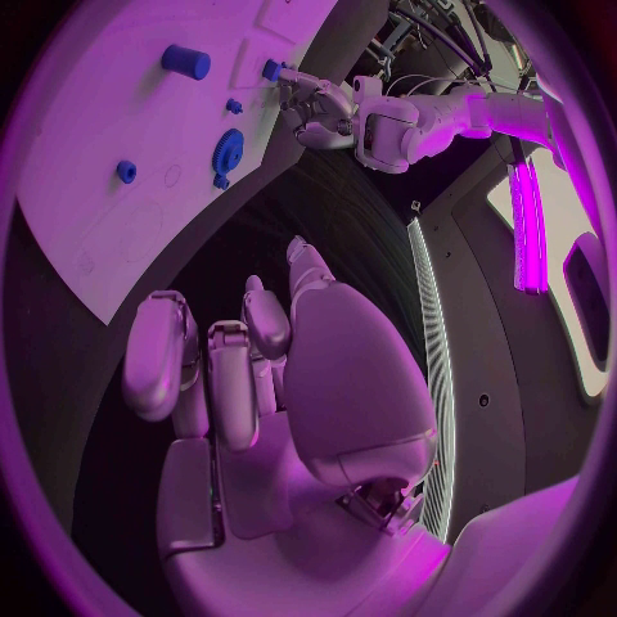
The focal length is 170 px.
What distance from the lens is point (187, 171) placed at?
16.7 cm

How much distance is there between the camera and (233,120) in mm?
180

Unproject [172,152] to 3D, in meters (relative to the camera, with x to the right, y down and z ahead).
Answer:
(-0.142, -0.135, 0.127)

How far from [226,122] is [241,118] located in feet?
0.099

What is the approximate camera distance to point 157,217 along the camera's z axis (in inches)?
6.25

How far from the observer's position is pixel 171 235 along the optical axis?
0.671ft

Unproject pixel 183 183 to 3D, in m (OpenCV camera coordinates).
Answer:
(-0.157, -0.130, 0.172)

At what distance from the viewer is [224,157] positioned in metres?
0.205

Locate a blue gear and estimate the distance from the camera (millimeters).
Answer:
(226, 151), 201 millimeters

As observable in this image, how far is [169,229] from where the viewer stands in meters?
0.191

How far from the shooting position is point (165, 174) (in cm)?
13.5

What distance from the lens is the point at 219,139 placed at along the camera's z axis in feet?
0.599

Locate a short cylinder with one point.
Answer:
[185, 61]
